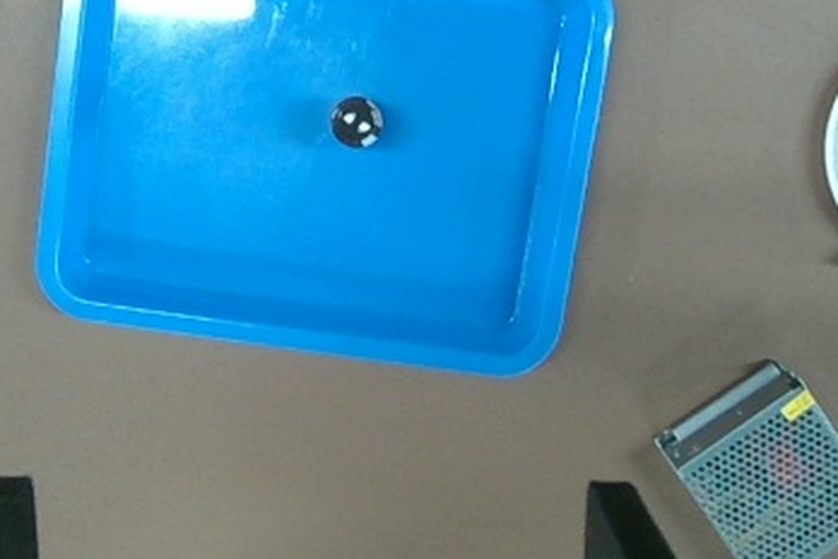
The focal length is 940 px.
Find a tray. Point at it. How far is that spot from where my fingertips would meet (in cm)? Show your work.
Where the fingertips would meet: at (310, 532), depth ~ 16.4 cm
Tray: at (191, 193), depth ~ 60.4 cm
Forward = object depth - fingertip depth = 60.4 - 16.4 = 44.0 cm
Right of the fingertips ~ -10.4 cm
Down from the fingertips ~ -5.3 cm
Straight-line distance = sqrt(forward**2 + right**2 + down**2) = sqrt(44.0**2 + (-10.4)**2 + (-5.3)**2) = 45.5 cm
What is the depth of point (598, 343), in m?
0.627
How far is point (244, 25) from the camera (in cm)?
59.2
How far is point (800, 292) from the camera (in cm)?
62.7
